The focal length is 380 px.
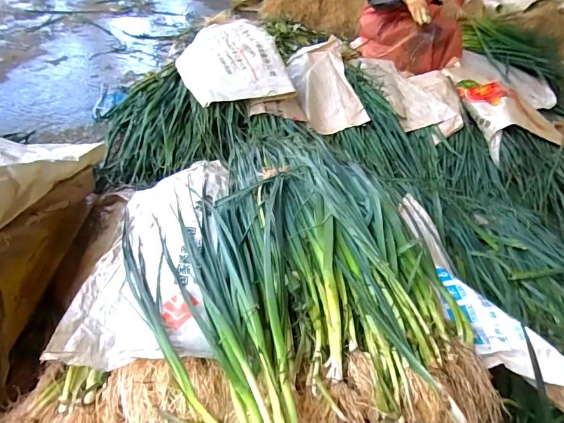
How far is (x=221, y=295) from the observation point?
576 mm

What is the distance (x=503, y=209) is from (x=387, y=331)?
0.871m

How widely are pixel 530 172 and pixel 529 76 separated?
1025 mm

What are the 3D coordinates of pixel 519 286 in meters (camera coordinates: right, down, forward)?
(0.570, 0.181, 0.909)

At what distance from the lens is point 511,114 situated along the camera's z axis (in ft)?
4.464

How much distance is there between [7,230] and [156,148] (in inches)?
22.97

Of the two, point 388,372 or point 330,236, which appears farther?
point 330,236

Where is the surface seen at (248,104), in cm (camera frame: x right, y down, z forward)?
(-10.4, -33.2, 118.2)

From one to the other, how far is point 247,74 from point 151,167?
41.3 centimetres

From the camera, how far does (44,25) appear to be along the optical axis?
2.125 m

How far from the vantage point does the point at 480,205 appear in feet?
3.962

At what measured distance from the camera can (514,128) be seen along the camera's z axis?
134.7cm

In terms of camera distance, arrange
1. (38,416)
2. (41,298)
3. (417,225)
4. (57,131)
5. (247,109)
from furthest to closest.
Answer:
(57,131) → (247,109) → (417,225) → (41,298) → (38,416)

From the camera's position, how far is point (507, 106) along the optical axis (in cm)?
137.6

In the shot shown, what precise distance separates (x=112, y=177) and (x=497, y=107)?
134.2 centimetres

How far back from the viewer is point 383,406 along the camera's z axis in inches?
18.60

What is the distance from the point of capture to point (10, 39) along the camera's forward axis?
6.283ft

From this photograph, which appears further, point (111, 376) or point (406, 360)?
point (111, 376)

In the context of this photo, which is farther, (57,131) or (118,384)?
(57,131)

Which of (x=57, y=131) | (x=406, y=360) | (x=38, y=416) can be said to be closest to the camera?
(x=406, y=360)

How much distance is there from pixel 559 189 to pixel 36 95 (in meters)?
2.026

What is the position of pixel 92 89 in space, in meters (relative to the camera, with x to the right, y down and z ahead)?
(-0.808, -0.520, 1.619)

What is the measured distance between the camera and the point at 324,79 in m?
1.411
